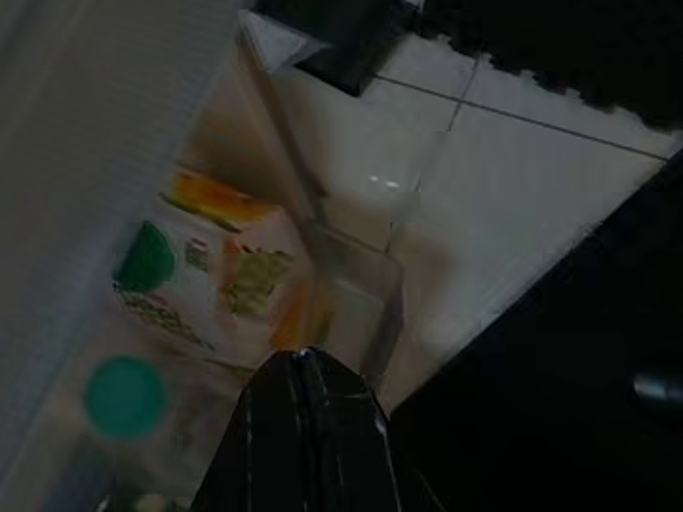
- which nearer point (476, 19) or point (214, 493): point (214, 493)
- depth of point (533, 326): 77.3 centimeters
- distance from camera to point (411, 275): 80.3 centimeters
